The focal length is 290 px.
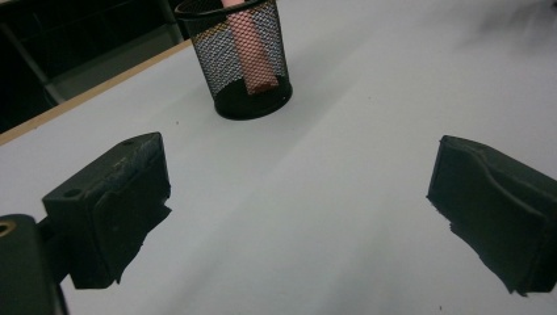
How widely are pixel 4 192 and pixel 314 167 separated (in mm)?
283

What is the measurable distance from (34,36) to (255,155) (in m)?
1.67

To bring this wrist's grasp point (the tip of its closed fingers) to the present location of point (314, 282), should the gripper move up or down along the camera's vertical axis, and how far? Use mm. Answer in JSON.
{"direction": "down", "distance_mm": 62}

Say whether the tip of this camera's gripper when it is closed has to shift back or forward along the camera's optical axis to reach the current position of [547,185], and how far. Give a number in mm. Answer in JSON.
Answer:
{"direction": "back", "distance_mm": 53}

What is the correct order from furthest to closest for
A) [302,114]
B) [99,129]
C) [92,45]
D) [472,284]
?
[92,45]
[99,129]
[302,114]
[472,284]

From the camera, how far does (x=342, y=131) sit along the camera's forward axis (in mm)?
236

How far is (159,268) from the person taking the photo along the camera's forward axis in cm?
17.0

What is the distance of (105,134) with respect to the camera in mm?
310

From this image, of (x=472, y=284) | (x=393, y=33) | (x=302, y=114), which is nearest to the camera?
(x=472, y=284)

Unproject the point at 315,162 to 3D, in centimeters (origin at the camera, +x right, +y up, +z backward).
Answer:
(2.8, -0.3, -21.5)

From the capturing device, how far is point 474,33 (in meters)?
0.33

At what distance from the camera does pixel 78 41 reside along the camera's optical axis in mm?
1467

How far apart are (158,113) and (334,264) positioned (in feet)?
0.86

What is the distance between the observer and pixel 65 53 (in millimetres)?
1437

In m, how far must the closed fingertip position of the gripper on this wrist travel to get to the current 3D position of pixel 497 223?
0.06

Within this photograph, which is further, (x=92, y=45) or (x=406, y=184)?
(x=92, y=45)

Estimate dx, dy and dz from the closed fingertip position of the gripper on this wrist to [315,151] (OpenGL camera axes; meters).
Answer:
(0.019, 0.007, -0.112)

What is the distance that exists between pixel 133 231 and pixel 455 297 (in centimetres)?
13.8

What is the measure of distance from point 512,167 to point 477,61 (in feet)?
0.92

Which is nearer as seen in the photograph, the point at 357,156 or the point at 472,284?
the point at 472,284

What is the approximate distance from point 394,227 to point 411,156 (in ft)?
0.21

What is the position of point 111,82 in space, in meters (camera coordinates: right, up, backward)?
(-0.276, 0.125, -0.467)

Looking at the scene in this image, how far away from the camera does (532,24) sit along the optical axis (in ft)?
1.07

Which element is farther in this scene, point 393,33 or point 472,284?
point 393,33

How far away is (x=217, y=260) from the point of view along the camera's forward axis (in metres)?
0.17

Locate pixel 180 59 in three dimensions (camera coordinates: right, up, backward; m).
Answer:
(-0.154, 0.154, -0.447)

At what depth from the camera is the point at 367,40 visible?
14.72 inches
